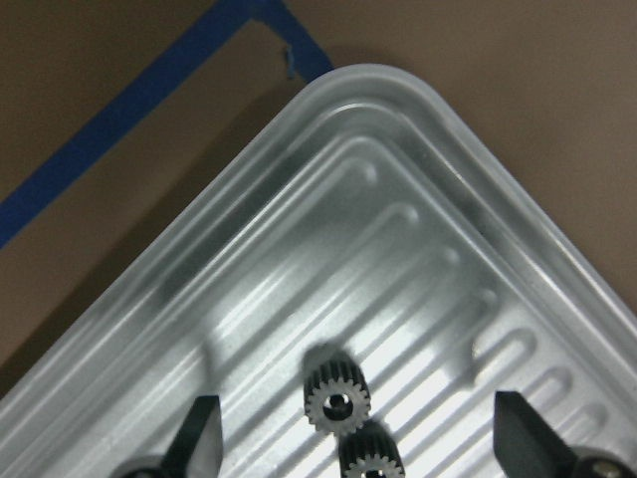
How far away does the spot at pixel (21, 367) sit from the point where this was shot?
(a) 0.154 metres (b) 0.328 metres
a
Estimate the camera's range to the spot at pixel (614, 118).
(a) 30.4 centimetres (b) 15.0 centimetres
b
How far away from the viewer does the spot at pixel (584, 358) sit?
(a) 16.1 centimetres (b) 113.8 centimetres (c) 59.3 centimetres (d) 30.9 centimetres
a
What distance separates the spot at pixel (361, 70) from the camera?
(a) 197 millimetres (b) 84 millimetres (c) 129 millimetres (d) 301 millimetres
c
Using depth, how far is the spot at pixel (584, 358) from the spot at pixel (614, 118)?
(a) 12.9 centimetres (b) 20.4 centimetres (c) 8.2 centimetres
c
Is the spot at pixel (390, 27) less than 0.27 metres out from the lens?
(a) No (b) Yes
b
